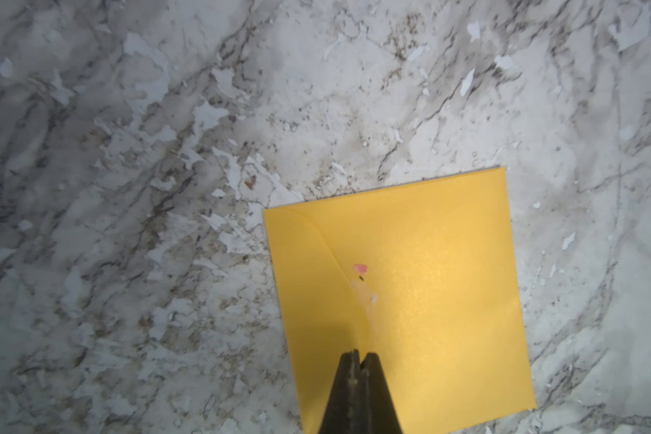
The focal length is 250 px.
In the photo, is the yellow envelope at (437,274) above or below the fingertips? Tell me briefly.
The yellow envelope at (437,274) appears above the fingertips in the photo.
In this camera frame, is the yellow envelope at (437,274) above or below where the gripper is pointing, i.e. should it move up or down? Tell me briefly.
Head up to aim at the yellow envelope.
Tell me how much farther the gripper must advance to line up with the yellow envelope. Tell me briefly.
It's 3 centimeters.
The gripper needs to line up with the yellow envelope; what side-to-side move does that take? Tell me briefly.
My estimate is 4 centimeters to the right.
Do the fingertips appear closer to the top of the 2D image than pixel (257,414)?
Yes.
